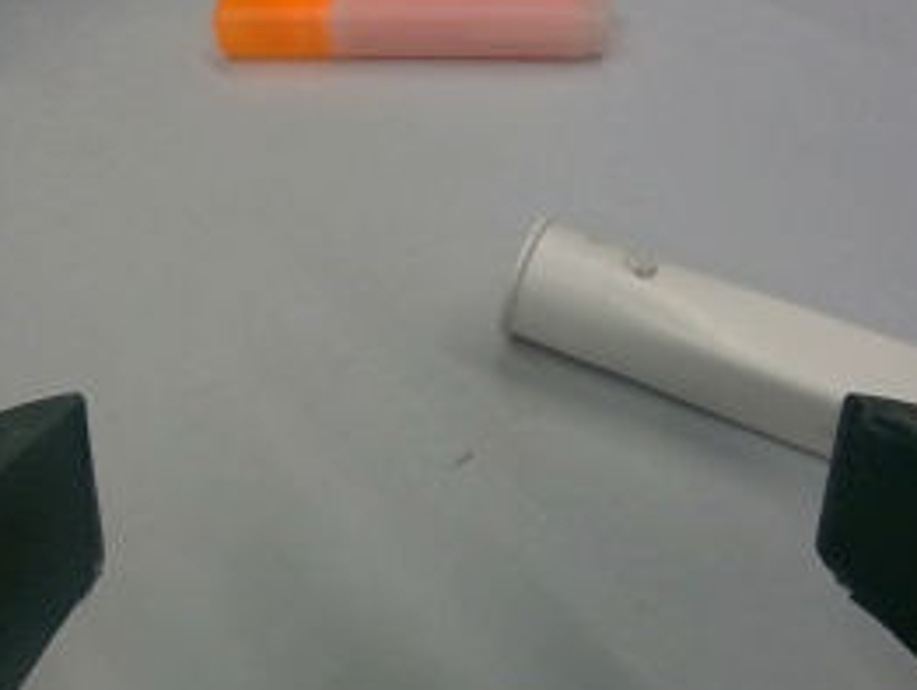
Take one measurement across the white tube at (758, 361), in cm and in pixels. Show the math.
Actual size ≈ 2.4 cm
Edges: (738, 422), (780, 299)
Apparent size = √((780 − 738)² + (422 − 299)²) = 130 px
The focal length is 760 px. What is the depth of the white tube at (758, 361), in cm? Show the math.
Depth = focal length × actual size ÷ apparent size = 760 × 2.4 ÷ 130 = 14.0 cm
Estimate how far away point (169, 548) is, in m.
0.149
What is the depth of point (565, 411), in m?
0.158
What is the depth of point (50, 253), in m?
0.195
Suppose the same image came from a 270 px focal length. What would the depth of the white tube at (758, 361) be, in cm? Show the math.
Depth = focal length × actual size ÷ apparent size = 270 × 2.4 ÷ 130 = 5.0 cm
